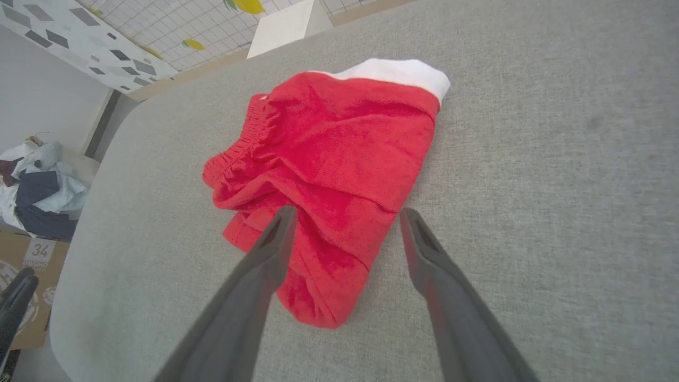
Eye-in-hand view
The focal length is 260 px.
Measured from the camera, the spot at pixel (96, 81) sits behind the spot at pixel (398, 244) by 146.8 cm.
